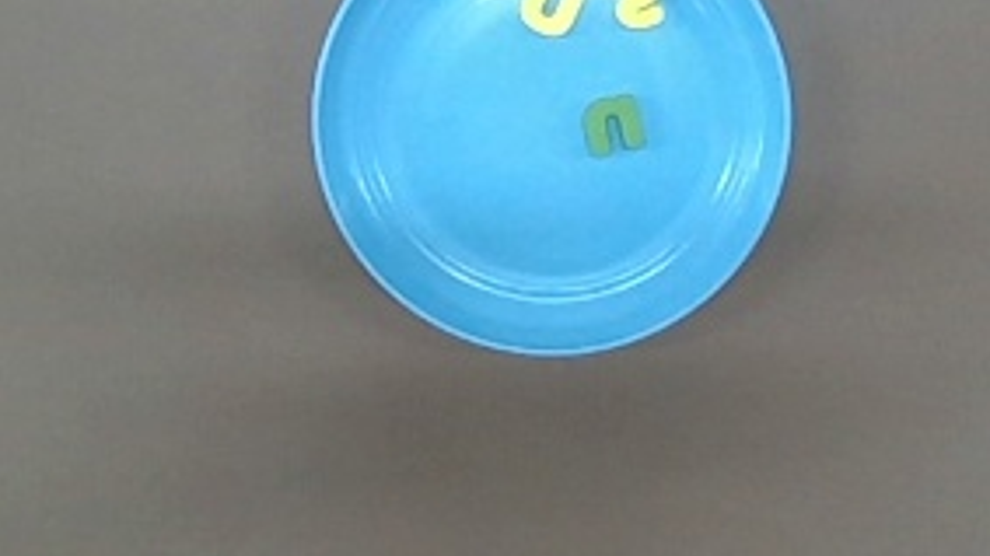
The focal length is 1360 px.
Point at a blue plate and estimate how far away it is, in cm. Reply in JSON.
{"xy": [547, 99], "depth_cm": 58.0}
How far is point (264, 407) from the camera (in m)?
0.60
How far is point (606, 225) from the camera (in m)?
0.59
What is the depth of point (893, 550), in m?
0.62
